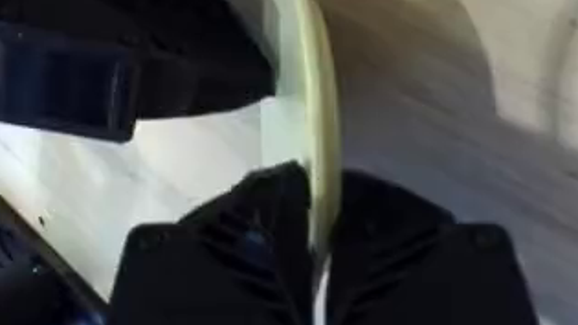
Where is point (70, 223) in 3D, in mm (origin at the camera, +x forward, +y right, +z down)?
(478, -152, 42)

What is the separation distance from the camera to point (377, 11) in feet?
0.710

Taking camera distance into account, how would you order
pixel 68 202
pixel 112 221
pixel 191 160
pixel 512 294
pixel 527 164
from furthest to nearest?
pixel 68 202, pixel 112 221, pixel 191 160, pixel 527 164, pixel 512 294

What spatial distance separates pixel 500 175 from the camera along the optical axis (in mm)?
204

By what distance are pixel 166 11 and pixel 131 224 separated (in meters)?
0.200

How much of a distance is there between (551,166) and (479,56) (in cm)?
3.8

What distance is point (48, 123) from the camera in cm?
21.4

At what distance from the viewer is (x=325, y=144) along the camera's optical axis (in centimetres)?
16.8

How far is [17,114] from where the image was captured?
8.37 inches

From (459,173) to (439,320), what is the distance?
0.311 ft

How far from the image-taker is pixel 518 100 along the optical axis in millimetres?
191

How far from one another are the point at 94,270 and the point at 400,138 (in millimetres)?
314

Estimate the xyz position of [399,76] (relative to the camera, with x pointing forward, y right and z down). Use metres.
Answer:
(0.219, 0.036, -0.029)

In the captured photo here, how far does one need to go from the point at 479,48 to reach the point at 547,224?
56 millimetres

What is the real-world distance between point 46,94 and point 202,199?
138 mm

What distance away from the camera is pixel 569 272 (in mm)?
199

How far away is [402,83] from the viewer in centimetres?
21.9

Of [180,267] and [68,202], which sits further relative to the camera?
[68,202]

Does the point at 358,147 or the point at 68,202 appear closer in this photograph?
the point at 358,147

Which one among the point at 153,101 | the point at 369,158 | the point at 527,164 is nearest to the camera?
the point at 527,164

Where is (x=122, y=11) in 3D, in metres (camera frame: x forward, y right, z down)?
(0.213, -0.053, -0.048)

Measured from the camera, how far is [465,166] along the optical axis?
21.3 centimetres
